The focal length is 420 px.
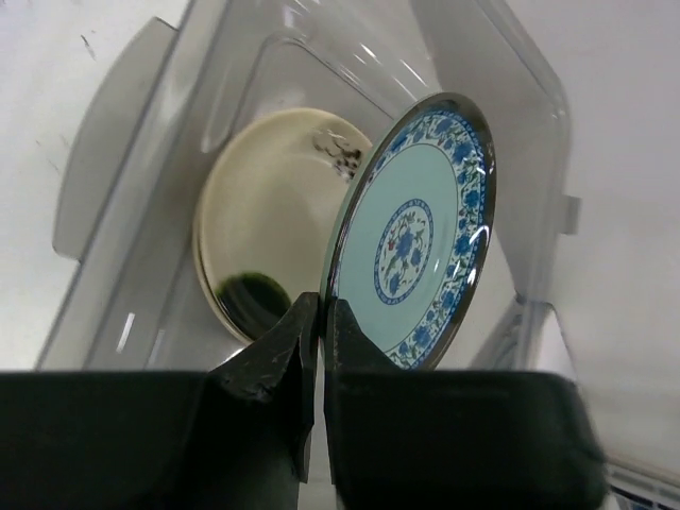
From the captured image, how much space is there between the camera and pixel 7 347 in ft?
0.631

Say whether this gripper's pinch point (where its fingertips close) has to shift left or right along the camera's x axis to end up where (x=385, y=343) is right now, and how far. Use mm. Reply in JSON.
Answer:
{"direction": "right", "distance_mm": 29}

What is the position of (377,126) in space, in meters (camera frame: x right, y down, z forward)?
(0.031, -0.108, 0.342)

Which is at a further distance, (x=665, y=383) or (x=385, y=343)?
(x=665, y=383)

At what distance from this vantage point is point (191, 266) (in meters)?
0.246

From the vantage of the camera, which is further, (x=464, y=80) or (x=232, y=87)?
(x=464, y=80)

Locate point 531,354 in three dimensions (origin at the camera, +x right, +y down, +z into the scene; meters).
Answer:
(0.226, 0.112, 0.489)

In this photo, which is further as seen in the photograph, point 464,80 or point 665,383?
point 665,383

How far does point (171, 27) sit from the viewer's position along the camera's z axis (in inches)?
9.38

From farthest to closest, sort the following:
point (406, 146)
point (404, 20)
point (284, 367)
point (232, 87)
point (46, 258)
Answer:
point (404, 20) > point (232, 87) > point (46, 258) > point (406, 146) > point (284, 367)

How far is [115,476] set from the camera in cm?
2.9

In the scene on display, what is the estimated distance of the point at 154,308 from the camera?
23.3 cm

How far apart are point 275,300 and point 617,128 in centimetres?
33.2

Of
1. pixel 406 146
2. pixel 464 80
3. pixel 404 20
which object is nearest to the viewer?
pixel 406 146

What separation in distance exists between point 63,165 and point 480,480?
0.238 metres

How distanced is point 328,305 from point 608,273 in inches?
16.77

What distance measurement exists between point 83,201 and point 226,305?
9.0cm

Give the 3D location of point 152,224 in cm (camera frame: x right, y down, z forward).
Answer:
(-10.5, -1.9, 23.2)

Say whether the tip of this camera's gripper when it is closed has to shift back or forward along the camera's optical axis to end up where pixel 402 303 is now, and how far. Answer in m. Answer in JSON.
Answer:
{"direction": "forward", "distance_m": 0.066}

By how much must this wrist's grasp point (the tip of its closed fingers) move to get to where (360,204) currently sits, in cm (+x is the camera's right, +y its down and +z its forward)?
(1.4, -3.7, 1.0)

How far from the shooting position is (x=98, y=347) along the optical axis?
0.216m

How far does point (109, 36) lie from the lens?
0.218 m

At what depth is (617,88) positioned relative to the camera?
0.344 metres

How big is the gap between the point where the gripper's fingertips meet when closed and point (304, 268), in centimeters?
12.7

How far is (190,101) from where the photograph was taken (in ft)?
0.804

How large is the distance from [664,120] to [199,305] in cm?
38.4

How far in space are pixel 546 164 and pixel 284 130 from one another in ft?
0.820
